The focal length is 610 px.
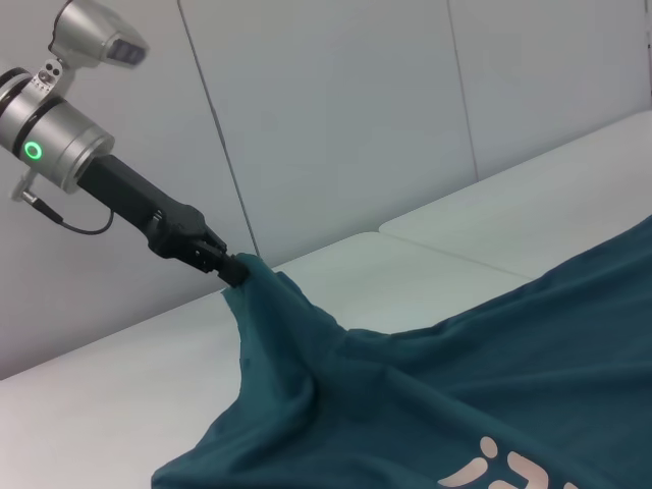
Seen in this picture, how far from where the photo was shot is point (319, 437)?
46.5 centimetres

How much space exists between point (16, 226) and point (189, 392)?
0.337 metres

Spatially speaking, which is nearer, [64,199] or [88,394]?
[88,394]

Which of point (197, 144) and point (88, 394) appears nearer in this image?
point (88, 394)

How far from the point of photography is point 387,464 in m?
0.405

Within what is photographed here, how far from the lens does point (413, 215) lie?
3.121 ft

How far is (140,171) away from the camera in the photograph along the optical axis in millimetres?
812

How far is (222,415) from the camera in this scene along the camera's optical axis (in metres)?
0.534

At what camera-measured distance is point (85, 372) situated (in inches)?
28.92

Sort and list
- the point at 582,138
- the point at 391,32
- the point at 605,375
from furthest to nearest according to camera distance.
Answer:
the point at 582,138, the point at 391,32, the point at 605,375

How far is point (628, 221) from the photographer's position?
0.708m

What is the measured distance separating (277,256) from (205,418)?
387 mm

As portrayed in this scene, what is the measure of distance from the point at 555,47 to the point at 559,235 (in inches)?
17.97

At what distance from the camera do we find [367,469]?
1.326ft

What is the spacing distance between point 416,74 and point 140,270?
0.496 m

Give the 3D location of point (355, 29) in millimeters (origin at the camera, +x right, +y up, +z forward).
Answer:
(32, 309, 881)

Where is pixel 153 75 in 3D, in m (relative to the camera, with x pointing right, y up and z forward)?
(-0.227, 0.217, 0.787)

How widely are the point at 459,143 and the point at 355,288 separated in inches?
15.12

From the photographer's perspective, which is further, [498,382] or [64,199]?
[64,199]

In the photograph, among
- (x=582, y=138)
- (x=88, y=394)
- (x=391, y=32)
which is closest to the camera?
(x=88, y=394)

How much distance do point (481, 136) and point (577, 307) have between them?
0.527 meters

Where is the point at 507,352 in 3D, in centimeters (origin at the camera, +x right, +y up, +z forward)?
(14.4, -8.7, 51.0)

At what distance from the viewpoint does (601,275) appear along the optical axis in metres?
0.572
